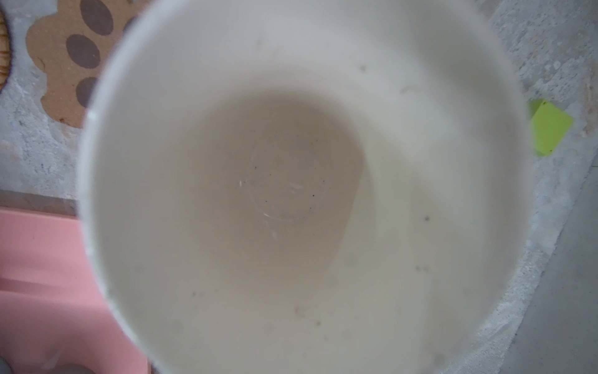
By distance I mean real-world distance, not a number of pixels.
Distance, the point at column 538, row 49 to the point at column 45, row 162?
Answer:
About 17.0 inches
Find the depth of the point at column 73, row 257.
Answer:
About 7.8 inches
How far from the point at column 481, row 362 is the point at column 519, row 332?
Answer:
About 2.1 inches
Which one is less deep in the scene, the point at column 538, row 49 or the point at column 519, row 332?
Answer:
The point at column 538, row 49
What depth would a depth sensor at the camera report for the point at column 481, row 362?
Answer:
About 9.6 inches
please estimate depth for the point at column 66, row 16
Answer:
About 6.2 inches
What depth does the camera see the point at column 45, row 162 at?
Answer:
About 7.2 inches
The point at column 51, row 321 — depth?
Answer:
About 8.3 inches
